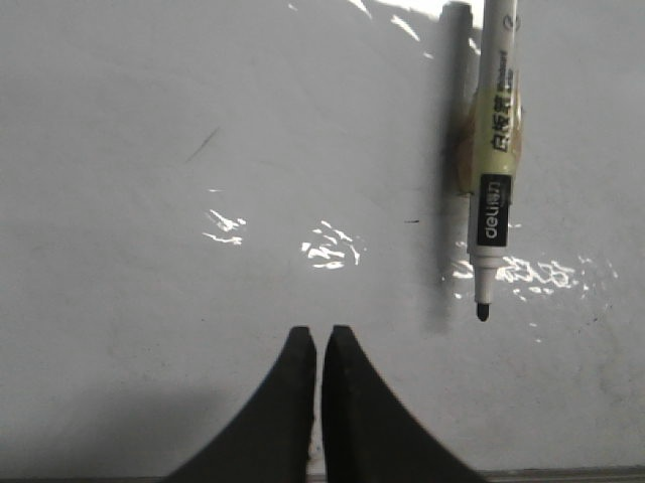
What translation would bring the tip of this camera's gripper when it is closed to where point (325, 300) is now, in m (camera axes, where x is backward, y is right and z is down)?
(-0.085, 0.001, -0.001)

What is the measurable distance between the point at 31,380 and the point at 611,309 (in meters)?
0.251

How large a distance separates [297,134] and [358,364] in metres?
0.119

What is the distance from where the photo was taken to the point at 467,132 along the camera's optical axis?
203 millimetres

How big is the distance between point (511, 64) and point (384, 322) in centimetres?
11.4

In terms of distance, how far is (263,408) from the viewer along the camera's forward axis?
0.079 metres

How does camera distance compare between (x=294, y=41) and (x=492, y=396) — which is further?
(x=492, y=396)

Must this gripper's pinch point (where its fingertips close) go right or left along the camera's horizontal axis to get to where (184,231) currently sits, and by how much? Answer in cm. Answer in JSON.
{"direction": "left", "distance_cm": 5.1}

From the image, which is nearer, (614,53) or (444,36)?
(444,36)

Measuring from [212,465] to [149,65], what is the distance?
15.1 centimetres

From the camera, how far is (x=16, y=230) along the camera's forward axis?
0.168 m

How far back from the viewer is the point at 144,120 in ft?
0.585

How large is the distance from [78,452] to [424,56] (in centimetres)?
20.1

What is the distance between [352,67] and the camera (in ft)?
0.656

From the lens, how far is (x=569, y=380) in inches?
9.42

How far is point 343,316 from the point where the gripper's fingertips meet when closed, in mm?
89

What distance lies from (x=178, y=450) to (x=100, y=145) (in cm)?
11.5

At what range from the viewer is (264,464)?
0.211 feet

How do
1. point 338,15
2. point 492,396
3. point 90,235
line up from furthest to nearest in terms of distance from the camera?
point 492,396 → point 338,15 → point 90,235

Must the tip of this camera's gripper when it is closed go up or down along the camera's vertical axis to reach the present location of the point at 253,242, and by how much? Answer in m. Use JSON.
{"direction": "up", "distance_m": 0.025}

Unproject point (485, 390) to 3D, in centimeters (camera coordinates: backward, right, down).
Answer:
(-22.6, 7.3, 7.7)

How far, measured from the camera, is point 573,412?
0.241 m

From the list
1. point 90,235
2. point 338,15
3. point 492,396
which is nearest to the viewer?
point 90,235

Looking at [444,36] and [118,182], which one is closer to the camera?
[118,182]

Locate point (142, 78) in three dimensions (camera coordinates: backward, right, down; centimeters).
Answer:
(-17.7, -6.4, -5.1)

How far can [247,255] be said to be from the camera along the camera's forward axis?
7.55 inches

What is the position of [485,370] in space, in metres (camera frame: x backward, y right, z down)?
(-0.225, 0.073, 0.067)
